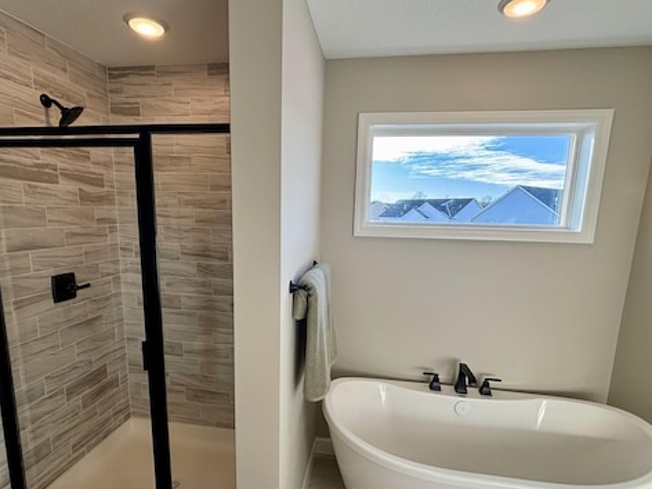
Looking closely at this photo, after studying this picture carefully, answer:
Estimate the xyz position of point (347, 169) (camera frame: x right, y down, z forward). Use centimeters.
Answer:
(12, -43, 216)

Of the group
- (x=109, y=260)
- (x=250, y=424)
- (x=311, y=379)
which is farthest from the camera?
(x=109, y=260)

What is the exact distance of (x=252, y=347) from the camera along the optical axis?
128cm

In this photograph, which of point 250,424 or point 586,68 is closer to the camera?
point 250,424

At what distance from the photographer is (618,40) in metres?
1.85

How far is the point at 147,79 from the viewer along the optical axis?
2.28 meters

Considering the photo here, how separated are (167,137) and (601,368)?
262 cm

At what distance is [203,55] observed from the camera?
210 centimetres

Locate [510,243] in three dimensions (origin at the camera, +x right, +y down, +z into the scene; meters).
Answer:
(1.04, 0.01, 2.06)

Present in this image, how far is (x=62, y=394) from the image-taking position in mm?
1956

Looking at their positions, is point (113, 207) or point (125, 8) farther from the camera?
point (113, 207)

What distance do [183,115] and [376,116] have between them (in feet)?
3.87

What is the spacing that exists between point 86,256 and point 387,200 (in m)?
1.83

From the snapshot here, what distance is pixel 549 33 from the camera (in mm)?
1795

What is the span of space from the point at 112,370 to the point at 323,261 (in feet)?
5.10

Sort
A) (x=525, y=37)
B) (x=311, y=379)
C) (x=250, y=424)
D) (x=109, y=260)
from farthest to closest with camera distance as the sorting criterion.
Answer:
(x=109, y=260), (x=525, y=37), (x=311, y=379), (x=250, y=424)

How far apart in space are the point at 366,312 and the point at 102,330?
1659mm

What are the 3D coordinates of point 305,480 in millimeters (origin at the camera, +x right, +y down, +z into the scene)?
(-120, 1386, 1988)

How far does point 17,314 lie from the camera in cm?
168

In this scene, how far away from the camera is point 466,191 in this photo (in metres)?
2.17

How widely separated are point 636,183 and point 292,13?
1.93m

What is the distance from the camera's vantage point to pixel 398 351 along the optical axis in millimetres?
2198
